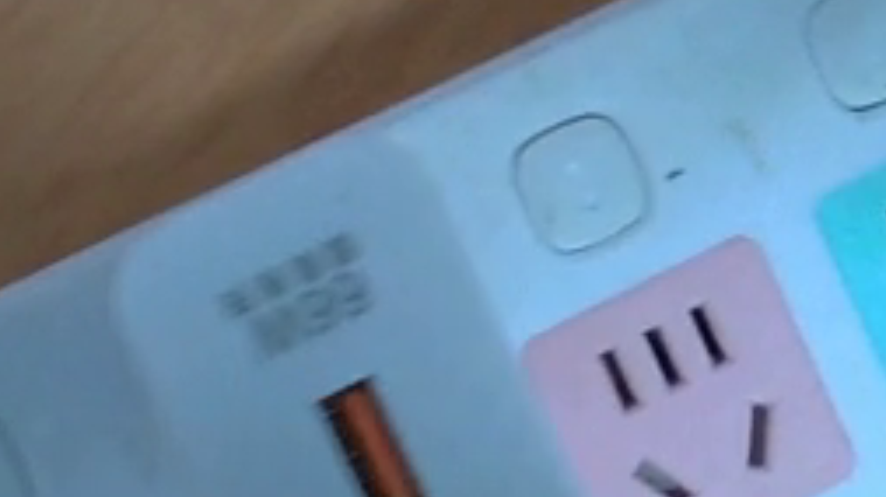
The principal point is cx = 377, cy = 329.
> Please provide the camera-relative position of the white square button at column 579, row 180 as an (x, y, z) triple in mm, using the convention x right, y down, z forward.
(25, -18, 168)
